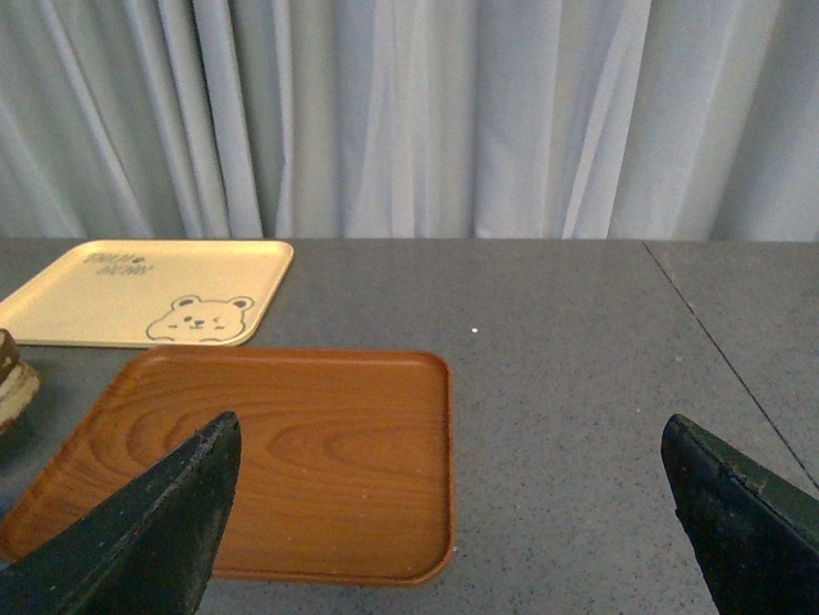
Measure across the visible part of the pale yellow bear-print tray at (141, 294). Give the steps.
Real size ~ 31.2 cm
Edges: (14, 293), (274, 293)
Apparent size = 274 - 14 = 260 px
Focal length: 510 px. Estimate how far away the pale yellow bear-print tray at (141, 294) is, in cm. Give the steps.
Depth = focal length * real size / apparent size = 510 * 31.2 / 260 = 61.2 cm
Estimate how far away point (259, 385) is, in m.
0.468
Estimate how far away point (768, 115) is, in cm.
61.8
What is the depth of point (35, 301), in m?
0.597
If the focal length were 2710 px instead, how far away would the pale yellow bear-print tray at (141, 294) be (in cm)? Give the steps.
Depth = focal length * real size / apparent size = 2710 * 31.2 / 260 = 325.2 cm
